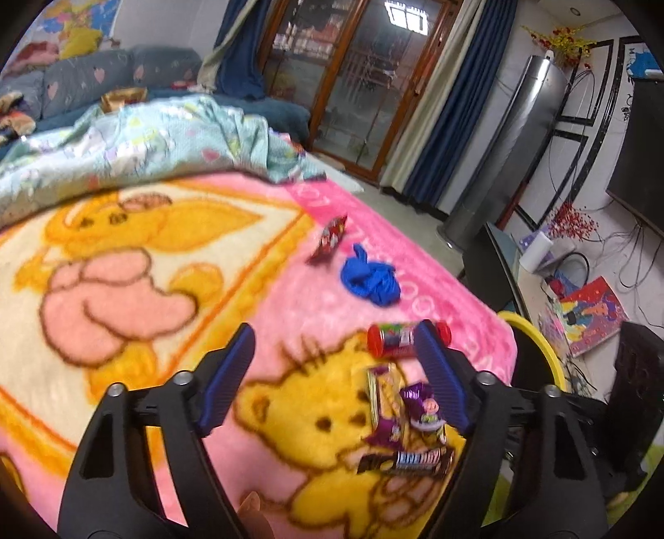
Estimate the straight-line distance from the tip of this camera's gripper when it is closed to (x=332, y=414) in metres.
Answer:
0.090

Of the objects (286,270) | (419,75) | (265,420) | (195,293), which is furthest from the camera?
(419,75)

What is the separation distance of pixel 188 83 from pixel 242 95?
722 millimetres

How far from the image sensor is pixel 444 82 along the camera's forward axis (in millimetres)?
1460

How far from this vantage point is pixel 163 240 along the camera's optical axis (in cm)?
24.2

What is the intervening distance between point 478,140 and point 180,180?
2.207 metres

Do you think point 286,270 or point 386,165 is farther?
point 386,165

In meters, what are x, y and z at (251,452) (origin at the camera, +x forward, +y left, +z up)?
(0.130, 0.053, -0.125)

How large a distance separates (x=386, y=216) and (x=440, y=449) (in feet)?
5.980

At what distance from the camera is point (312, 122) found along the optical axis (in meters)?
2.227

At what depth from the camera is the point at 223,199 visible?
343 millimetres

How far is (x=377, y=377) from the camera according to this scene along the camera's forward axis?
193 mm

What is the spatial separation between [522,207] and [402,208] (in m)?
1.033

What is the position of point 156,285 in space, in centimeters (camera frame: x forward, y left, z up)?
(19.9, 16.4, -2.0)

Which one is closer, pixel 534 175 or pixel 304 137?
pixel 534 175

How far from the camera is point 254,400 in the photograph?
0.161 metres

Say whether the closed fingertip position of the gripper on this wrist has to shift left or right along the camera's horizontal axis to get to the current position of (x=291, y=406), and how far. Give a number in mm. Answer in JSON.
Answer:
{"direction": "left", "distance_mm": 29}

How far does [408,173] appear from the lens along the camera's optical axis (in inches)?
77.05

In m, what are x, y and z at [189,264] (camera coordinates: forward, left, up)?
(0.233, 0.146, 0.000)

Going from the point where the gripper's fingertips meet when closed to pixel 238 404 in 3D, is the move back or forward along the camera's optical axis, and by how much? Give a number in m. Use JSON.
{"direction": "forward", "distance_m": 0.023}

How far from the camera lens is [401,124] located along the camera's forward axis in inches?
78.29

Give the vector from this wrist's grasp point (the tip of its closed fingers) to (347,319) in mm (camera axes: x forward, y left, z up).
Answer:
(121, -16, -21)

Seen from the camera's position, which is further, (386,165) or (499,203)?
(386,165)

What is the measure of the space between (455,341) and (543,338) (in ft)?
1.293

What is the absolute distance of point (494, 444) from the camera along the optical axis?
45 mm

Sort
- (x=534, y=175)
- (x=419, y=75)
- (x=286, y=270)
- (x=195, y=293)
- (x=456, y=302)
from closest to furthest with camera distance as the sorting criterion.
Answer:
(x=195, y=293), (x=286, y=270), (x=456, y=302), (x=534, y=175), (x=419, y=75)

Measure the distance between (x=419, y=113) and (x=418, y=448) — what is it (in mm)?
2103
